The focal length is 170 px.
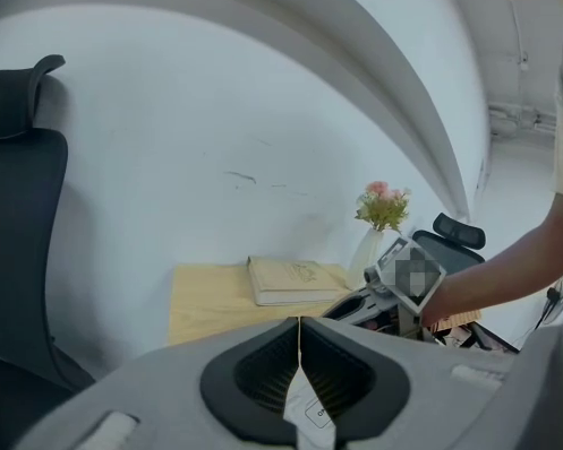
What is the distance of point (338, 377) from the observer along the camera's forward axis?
58mm

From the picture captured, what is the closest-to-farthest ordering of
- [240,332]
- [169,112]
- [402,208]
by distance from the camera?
[240,332] → [169,112] → [402,208]

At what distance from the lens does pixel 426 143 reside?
72.7 cm

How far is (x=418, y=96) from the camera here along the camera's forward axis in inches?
17.43

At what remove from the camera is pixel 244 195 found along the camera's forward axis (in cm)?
44.3

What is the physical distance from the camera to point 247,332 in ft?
0.25

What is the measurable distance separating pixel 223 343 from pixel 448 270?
132.4 centimetres

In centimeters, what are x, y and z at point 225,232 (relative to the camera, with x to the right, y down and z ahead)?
(-14.9, 1.9, 45.3)

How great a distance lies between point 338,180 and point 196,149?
435mm

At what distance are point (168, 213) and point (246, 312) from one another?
291mm

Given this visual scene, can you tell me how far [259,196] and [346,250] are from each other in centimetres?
45.2

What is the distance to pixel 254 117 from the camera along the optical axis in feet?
1.27

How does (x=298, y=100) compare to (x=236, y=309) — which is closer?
(x=236, y=309)

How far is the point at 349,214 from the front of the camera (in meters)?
0.64

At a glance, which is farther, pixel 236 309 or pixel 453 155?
pixel 453 155

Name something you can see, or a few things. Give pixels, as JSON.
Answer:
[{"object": "pack", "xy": [313, 427]}]

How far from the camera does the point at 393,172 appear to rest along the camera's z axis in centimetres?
68.8

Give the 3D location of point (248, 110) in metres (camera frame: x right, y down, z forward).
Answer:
(-0.085, -0.279, 0.375)
